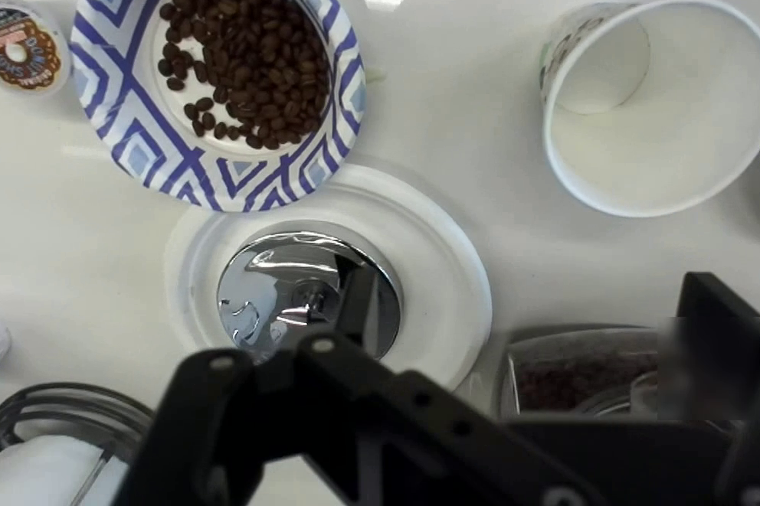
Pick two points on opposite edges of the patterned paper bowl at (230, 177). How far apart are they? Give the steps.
Real span ≈ 14.9 cm
Edges: (76, 83), (365, 83)
Apparent span = 365 - 76 = 289 px
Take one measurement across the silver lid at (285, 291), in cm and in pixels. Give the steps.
Real span ≈ 12.5 cm
Edges: (216, 294), (397, 287)
Apparent span = sqrt((397 - 216)^2 + (294 - 287)^2) = 181 px
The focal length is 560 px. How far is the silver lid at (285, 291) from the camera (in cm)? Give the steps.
Depth = focal length * real span / apparent span = 560 * 12.5 / 181 = 38.7 cm
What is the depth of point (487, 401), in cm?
43.9
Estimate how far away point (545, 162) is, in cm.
35.0
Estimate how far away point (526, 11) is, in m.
0.31
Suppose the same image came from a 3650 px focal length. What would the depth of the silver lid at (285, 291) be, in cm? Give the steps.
Depth = focal length * real span / apparent span = 3650 * 12.5 / 181 = 252.1 cm
